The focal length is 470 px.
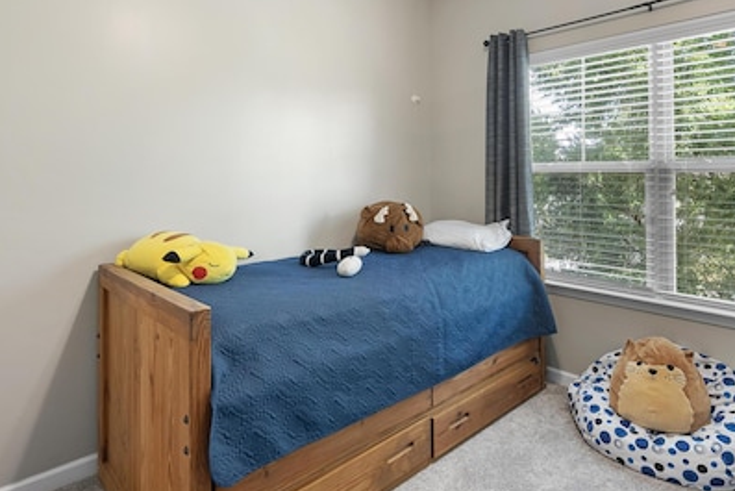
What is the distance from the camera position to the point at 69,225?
1.95 meters

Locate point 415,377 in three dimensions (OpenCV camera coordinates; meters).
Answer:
(0.20, 0.48, 1.82)

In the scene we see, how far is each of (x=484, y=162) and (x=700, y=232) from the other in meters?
1.28

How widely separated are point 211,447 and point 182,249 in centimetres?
75

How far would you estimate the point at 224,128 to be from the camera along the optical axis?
2.30m

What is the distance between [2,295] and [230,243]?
2.70ft

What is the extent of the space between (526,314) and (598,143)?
0.99m

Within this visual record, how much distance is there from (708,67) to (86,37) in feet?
8.69

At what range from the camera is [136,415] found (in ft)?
5.60

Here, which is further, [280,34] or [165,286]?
[280,34]

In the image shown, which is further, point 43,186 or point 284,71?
point 284,71

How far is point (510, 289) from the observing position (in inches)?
89.6

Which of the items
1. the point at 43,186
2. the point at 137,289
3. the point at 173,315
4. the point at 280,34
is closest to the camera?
the point at 173,315

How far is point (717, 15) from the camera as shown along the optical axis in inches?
71.8

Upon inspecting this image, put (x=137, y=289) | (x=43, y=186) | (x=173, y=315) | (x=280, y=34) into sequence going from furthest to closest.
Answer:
(x=280, y=34), (x=43, y=186), (x=137, y=289), (x=173, y=315)

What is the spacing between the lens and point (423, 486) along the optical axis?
1.86 metres

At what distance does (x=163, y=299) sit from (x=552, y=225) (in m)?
2.08

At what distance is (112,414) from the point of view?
6.45ft

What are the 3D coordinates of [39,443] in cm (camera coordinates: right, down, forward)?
(-117, 70, 200)

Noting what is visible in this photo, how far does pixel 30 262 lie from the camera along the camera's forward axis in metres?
1.90

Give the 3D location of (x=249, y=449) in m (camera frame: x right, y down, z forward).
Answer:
(-0.29, 0.52, 1.37)

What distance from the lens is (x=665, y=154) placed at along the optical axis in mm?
2096
